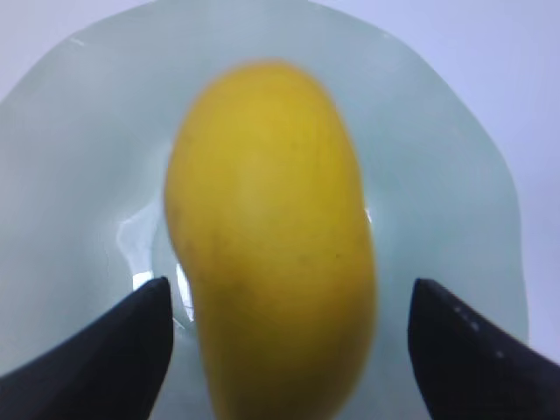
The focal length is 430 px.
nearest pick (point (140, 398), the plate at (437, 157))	point (140, 398)
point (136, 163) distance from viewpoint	195 millimeters
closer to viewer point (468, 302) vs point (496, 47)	point (468, 302)
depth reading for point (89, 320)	180 millimeters
